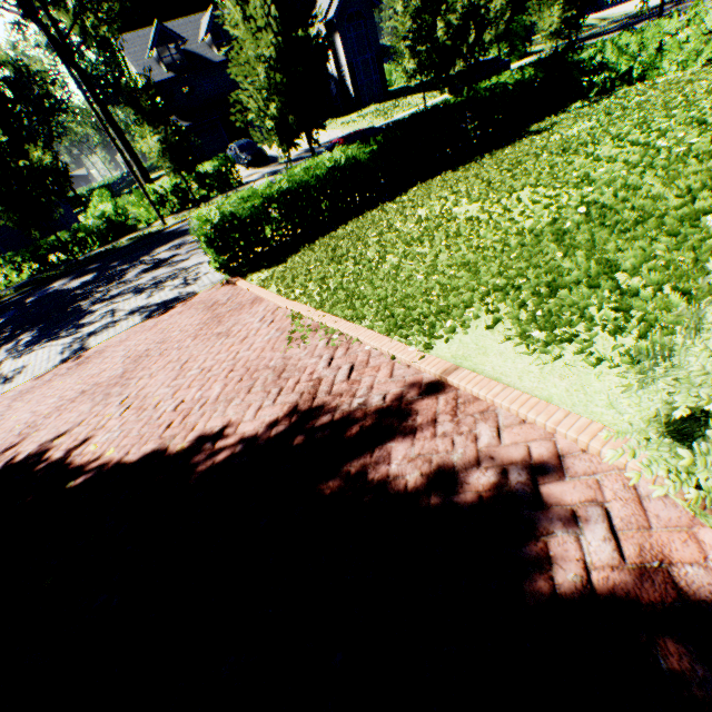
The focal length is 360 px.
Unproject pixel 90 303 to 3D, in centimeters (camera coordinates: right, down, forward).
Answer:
(-937, -187, 1257)

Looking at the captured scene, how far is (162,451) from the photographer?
396 centimetres

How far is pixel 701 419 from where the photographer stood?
1556mm

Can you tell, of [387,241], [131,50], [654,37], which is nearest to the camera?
[387,241]

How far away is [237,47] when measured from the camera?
34.8 feet

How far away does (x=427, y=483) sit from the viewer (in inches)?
97.8

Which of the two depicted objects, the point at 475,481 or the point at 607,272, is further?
the point at 607,272

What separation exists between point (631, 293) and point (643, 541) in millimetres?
1776

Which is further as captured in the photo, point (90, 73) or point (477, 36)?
point (90, 73)

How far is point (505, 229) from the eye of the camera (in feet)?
18.0

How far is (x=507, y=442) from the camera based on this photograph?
253cm

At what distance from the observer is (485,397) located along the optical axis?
9.45ft

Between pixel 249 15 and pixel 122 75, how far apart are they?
74473 mm

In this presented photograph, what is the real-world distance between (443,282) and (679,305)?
2534 mm

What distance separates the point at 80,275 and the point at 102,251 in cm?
298

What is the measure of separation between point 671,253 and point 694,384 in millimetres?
2017

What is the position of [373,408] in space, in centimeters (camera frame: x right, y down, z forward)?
(16, 49, 331)

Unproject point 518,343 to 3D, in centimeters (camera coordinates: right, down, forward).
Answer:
(151, -12, 329)

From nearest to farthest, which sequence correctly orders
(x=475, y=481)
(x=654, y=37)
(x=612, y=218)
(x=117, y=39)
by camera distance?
(x=475, y=481) < (x=612, y=218) < (x=654, y=37) < (x=117, y=39)

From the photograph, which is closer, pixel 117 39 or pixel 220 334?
pixel 220 334

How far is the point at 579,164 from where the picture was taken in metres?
6.66

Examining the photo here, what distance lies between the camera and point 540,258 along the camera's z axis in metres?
3.92

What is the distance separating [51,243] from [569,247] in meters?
25.8
